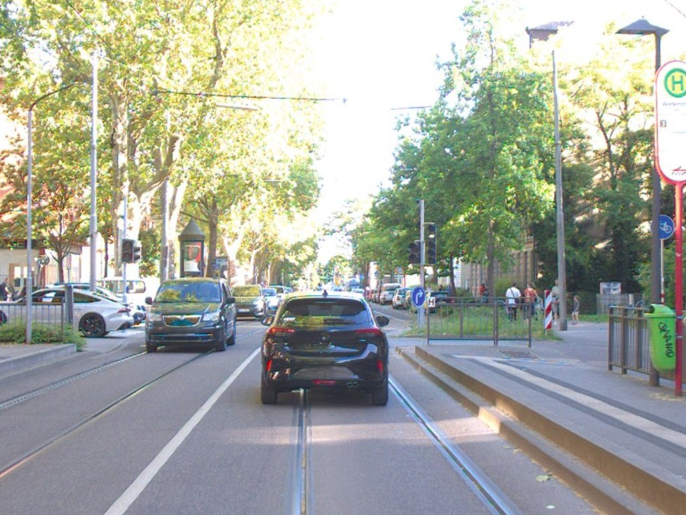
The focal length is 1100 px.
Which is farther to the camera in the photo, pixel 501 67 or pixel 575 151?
pixel 575 151

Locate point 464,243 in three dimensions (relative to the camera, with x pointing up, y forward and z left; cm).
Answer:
(65, 5193, -575)

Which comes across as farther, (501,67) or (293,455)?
(501,67)

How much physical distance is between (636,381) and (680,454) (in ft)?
22.7

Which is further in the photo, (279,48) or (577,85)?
(577,85)

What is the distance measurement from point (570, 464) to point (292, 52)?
39884mm

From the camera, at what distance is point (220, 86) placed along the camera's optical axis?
163ft

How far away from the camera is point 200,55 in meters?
52.6

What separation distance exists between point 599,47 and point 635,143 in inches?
217

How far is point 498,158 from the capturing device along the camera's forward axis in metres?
48.7

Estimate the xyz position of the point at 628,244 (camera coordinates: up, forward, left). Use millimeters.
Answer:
(705, 61833, -15988)

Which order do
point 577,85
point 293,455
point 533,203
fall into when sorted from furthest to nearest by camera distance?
point 577,85 > point 533,203 > point 293,455

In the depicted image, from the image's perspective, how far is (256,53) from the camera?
50.8 metres

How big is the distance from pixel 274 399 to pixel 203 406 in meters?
0.90

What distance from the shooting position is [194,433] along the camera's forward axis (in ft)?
37.4

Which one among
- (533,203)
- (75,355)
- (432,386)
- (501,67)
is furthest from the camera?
(533,203)

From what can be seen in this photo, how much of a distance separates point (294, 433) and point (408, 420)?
1.72 metres

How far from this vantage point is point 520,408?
11.9m

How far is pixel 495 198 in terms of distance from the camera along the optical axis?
47.8 meters

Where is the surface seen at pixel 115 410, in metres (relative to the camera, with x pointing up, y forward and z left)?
(-1.80, 13.55, 2.80)

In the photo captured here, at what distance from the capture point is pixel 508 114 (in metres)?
49.3

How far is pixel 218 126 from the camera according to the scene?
47.8 metres

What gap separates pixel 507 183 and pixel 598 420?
1506 inches
